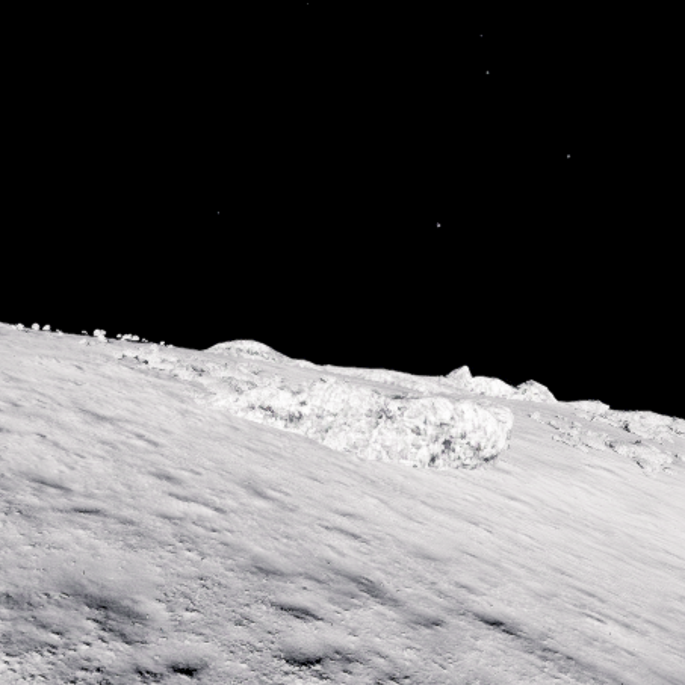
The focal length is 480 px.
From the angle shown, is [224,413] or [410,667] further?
[224,413]

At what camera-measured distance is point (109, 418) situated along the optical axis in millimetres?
14307

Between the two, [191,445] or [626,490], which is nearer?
[191,445]

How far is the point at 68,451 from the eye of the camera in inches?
435

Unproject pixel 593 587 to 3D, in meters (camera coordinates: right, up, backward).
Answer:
(6.03, -5.81, -11.89)

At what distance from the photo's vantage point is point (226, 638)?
5961 mm

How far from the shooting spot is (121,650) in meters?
5.26

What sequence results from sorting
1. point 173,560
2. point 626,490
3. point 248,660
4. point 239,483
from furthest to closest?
point 626,490 → point 239,483 → point 173,560 → point 248,660

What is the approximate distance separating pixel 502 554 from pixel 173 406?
11363 millimetres

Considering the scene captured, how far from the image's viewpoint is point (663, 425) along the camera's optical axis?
58784mm

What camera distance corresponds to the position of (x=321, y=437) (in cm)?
1767

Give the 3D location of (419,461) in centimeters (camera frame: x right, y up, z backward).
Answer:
(286, -428, -1794)

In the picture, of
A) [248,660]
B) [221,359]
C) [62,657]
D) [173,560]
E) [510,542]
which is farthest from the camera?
[221,359]

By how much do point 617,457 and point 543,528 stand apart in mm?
15440

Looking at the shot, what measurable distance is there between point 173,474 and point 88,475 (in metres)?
1.81

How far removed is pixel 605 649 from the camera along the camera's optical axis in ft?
28.9

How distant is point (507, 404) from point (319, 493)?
88.4ft

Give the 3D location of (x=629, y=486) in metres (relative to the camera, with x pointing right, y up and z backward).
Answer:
(13.80, -6.84, -23.18)

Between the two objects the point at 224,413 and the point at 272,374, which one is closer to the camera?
the point at 224,413

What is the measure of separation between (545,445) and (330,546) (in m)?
19.7

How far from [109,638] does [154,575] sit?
1576 mm

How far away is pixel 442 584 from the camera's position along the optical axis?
9.53 meters

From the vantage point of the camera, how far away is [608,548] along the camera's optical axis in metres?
15.5
